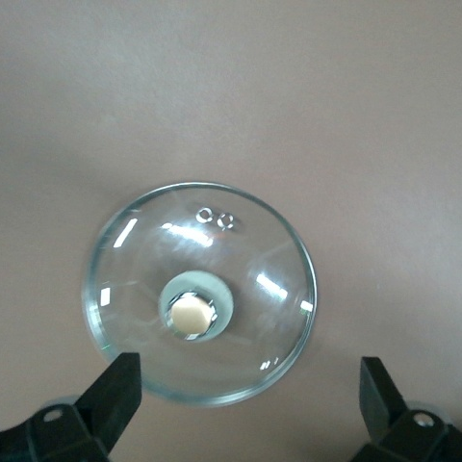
Query: For my lab report, what is the width of the lid seen at (201, 283)? Report lengths in cm. No need to be exact.
Result: 24 centimeters
Query: Tell me the distance from the camera to the lid seen at (201, 283). Report lengths in cm. No need to be exact.
Result: 36 centimeters
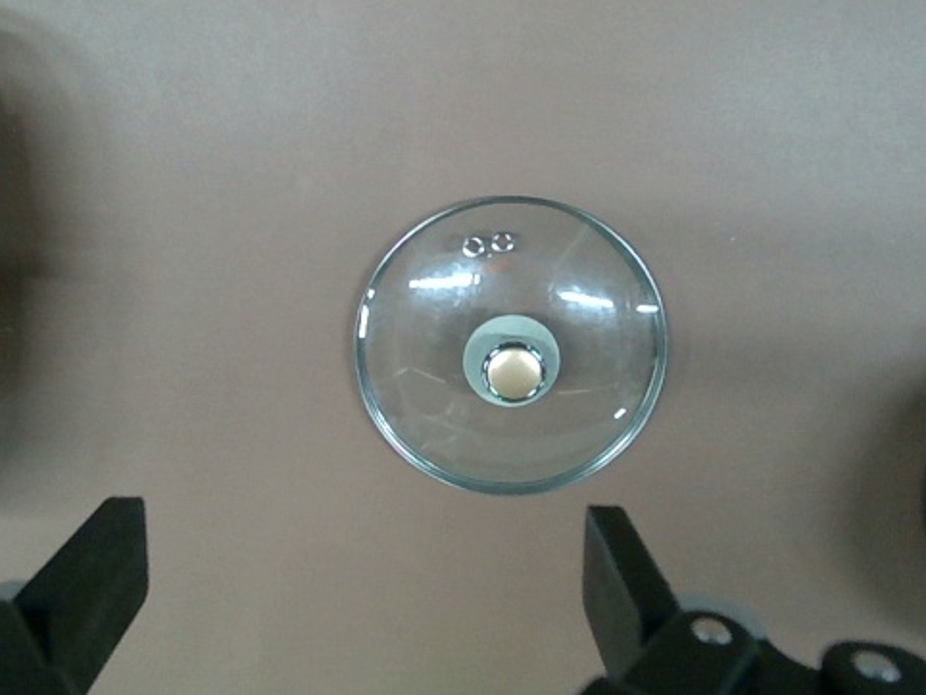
Query: Tell me the distance from the camera to the lid seen at (511, 327). Report lengths in cm. No need to be exact.
Result: 55 centimeters
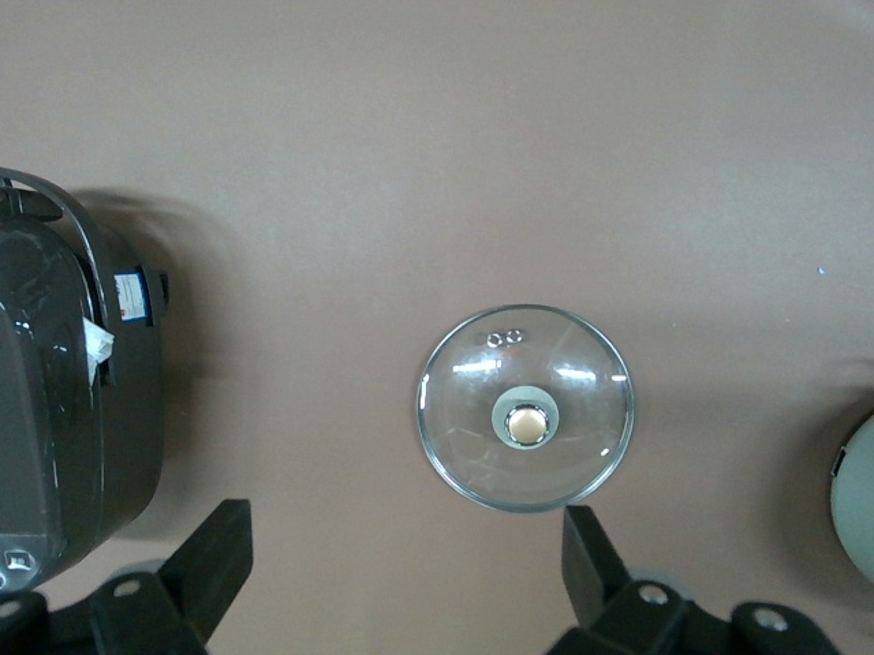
Query: Tell me the distance from the camera to the lid seen at (526, 405). Report lengths in cm. No need to be exact.
Result: 55 centimeters
